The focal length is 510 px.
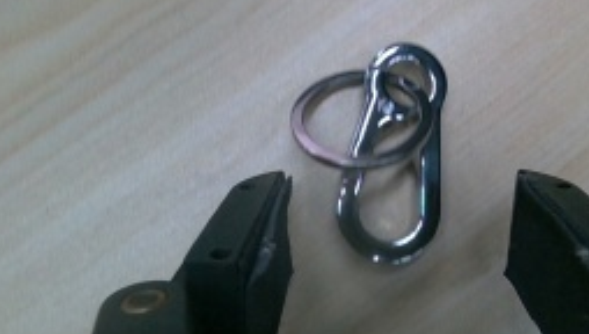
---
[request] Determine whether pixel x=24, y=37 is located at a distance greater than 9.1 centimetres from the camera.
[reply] yes
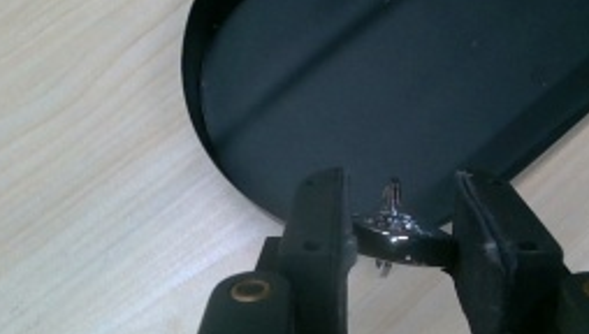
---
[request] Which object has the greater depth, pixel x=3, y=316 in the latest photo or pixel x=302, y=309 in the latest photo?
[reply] pixel x=3, y=316 in the latest photo
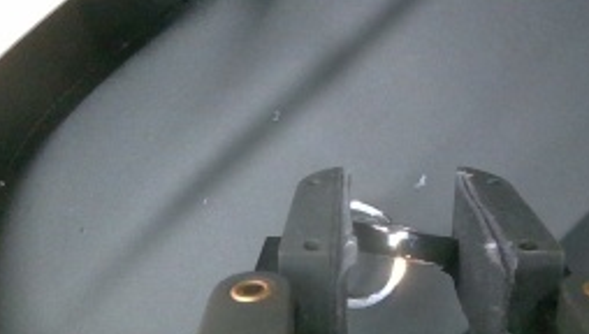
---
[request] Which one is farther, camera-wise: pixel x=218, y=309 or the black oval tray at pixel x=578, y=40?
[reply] the black oval tray at pixel x=578, y=40
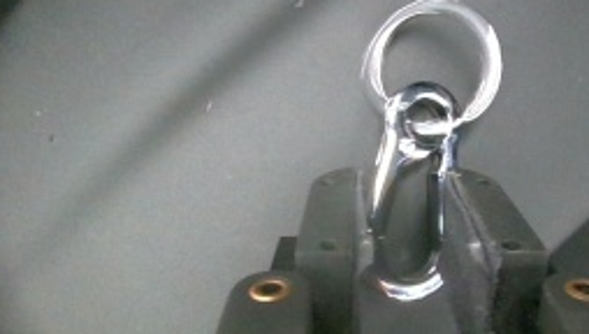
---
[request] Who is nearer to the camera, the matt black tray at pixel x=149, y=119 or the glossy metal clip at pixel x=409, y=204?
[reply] the glossy metal clip
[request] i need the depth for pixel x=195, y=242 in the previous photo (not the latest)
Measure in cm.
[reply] 15.4 centimetres
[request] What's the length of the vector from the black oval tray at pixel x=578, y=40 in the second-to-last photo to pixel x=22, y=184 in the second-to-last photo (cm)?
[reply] 17.9 centimetres
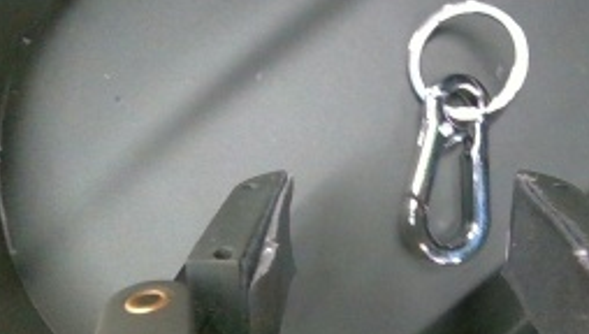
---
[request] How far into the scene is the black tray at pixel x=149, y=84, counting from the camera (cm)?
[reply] 14.0 centimetres
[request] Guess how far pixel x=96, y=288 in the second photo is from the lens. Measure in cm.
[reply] 22.5 centimetres
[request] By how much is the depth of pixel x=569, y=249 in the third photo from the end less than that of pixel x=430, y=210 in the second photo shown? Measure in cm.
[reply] 8.5 centimetres
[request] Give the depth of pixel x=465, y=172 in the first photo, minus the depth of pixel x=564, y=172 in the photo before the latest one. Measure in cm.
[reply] 2.0 centimetres
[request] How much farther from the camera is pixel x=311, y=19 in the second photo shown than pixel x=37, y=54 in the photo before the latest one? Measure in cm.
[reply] 12.0 centimetres
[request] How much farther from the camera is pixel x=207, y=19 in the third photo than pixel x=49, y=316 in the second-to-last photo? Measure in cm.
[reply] 4.3 centimetres
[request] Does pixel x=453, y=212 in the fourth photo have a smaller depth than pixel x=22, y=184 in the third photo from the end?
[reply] yes
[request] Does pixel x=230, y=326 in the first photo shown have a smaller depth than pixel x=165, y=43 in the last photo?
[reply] yes
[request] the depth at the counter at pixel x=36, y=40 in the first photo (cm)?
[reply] 12.2 centimetres
